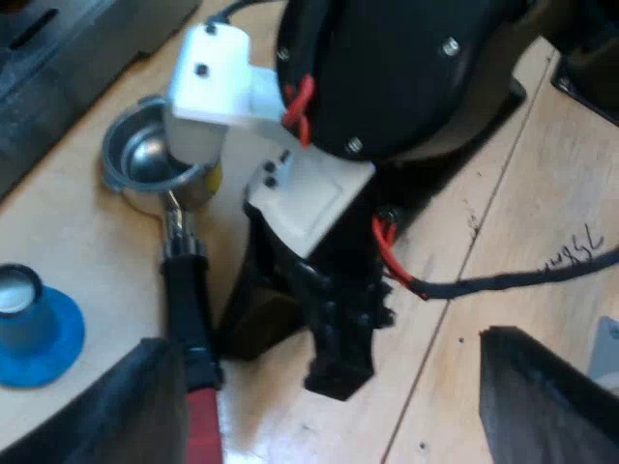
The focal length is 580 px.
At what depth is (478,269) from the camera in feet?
1.27

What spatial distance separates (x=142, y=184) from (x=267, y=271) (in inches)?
3.89

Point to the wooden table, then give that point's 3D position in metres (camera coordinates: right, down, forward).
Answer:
(504, 193), at (0.134, -0.038, 0.422)

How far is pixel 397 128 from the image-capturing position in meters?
0.17

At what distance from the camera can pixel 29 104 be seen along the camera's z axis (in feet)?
0.95

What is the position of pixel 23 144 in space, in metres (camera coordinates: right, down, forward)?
(-0.147, -0.051, 0.296)

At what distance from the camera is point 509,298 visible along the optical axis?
1.261ft

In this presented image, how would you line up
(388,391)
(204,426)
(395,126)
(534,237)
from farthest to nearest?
(534,237), (388,391), (204,426), (395,126)

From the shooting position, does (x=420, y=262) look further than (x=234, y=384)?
Yes

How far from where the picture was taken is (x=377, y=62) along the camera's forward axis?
6.60 inches

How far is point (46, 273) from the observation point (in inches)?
12.22

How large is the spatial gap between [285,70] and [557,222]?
300 millimetres

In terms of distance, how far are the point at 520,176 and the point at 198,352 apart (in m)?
0.27

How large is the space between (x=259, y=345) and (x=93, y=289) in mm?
94

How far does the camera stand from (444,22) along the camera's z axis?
15.3cm

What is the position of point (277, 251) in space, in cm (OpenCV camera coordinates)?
(-1.7, 0.2, 24.2)

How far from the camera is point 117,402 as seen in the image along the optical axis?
90 millimetres

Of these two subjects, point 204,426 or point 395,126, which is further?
point 204,426
